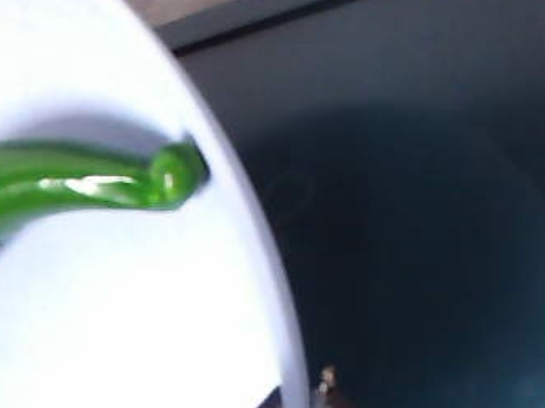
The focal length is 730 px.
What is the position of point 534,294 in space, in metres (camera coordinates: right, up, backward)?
(0.067, -0.023, -0.184)

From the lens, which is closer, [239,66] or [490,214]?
[490,214]

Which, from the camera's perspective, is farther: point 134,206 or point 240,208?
point 134,206

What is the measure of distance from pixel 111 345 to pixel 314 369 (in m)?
0.073

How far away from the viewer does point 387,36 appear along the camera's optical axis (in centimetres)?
21.2

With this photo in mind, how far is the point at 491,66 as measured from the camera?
19.5 centimetres

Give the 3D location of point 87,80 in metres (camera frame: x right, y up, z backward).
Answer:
(-0.037, 0.025, -0.152)

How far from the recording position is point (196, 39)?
0.246m

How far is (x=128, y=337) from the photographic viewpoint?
0.162 meters

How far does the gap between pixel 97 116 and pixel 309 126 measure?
0.083m

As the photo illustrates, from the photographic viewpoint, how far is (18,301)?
0.179m

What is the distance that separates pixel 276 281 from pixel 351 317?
105mm

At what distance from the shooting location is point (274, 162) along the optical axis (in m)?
0.228

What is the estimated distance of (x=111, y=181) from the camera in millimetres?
143

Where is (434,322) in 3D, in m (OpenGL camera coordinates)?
(0.044, -0.032, -0.197)

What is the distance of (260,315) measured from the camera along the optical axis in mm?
137

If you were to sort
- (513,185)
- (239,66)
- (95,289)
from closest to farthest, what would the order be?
(95,289), (513,185), (239,66)

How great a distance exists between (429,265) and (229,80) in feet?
0.293

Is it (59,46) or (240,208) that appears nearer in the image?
(240,208)

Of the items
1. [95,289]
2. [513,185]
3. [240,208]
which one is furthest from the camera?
[513,185]

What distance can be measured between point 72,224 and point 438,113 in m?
0.101

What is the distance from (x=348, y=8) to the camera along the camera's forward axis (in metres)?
0.219
